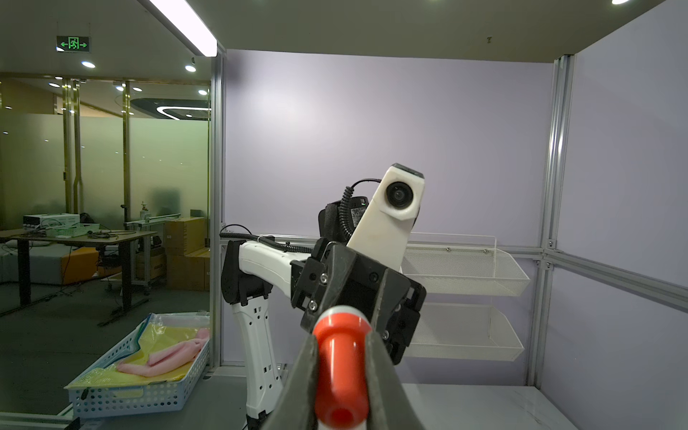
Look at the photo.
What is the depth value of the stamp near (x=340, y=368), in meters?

approx. 0.075 meters

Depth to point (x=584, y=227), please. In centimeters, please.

approx. 64.2 centimeters

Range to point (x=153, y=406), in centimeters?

approx. 59.6 centimeters

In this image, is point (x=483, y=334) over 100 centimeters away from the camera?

no

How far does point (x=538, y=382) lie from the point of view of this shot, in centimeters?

approx. 76.0 centimeters

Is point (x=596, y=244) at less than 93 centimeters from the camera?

yes

